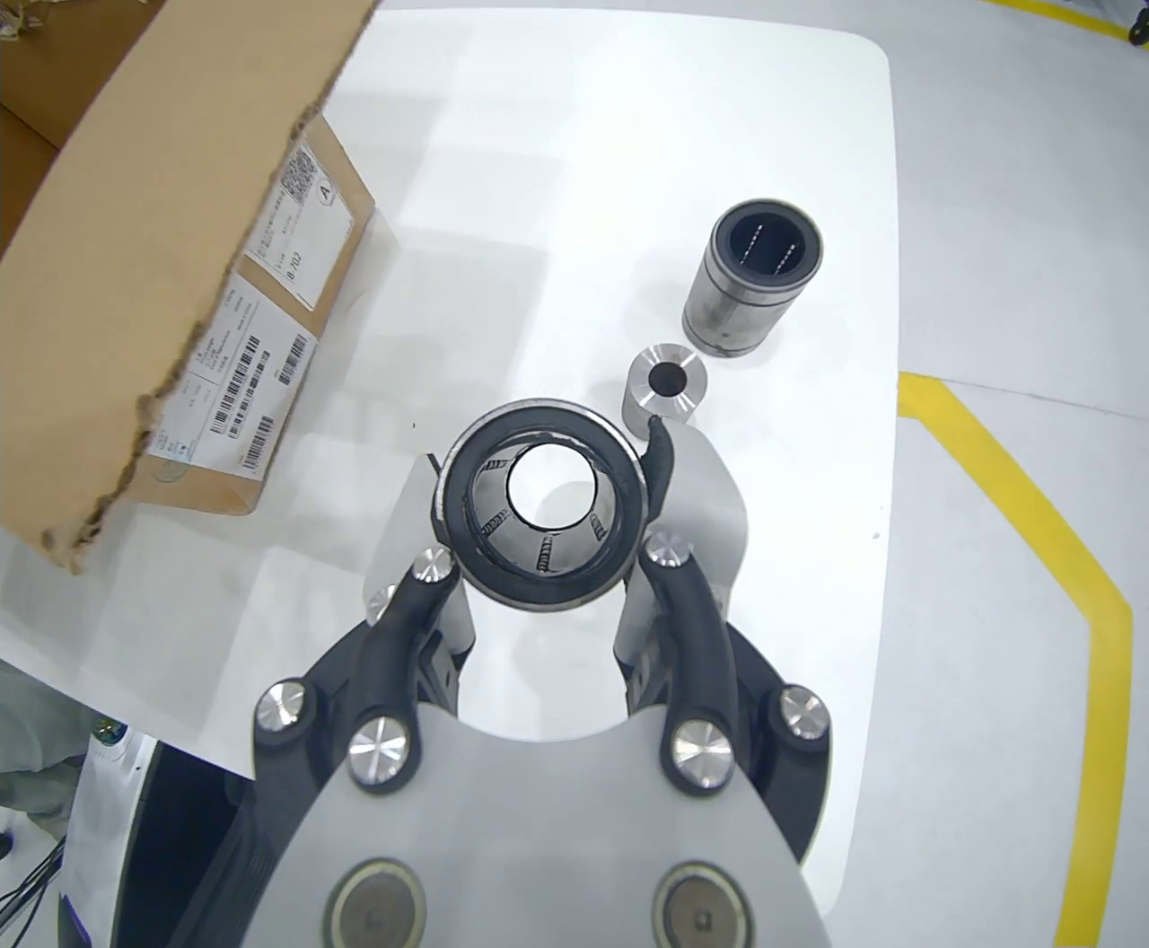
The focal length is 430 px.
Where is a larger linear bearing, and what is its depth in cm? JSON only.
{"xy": [751, 275], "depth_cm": 18.9}
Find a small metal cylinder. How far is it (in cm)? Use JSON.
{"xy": [664, 387], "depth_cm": 21.2}
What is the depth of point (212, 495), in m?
0.228
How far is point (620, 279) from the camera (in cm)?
27.2
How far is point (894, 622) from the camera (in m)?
0.734
